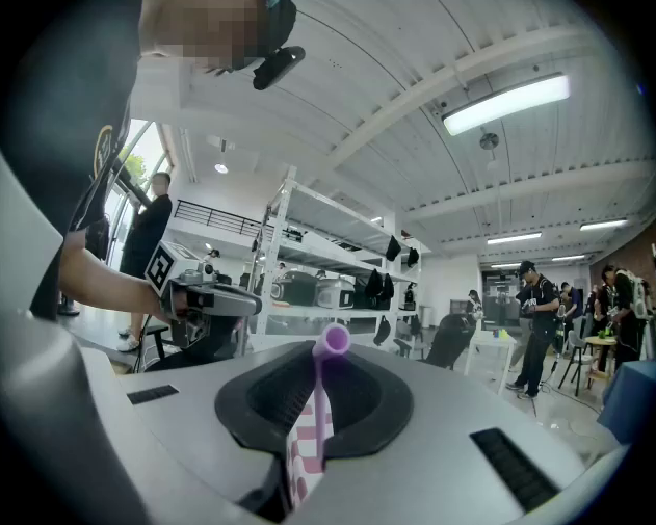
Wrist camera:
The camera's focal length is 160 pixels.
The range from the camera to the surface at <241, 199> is 5.75 metres.
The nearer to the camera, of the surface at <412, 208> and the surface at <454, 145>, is the surface at <454, 145>.
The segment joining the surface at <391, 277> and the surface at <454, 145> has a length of 1.76 metres.
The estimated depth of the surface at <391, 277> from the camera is 1.61 metres.
